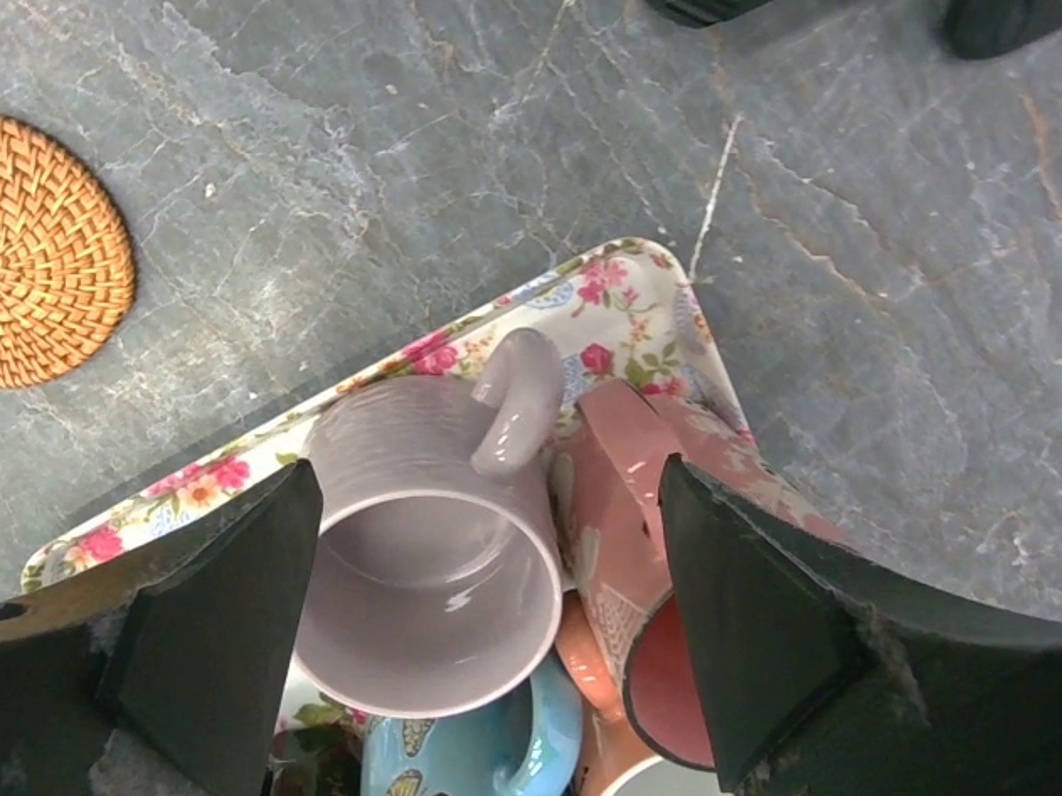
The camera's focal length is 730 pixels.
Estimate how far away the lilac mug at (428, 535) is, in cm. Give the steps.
Actual span: about 12.1 cm
Opposite edges: (427, 717), (430, 377)
Apparent span = sqrt((430 - 427)^2 + (717 - 377)^2) = 340 px
Distance = focal length * actual span / apparent span = 730 * 12.1 / 340 = 26.0 cm
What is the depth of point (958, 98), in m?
0.281
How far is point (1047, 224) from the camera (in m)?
0.306
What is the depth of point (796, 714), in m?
0.084
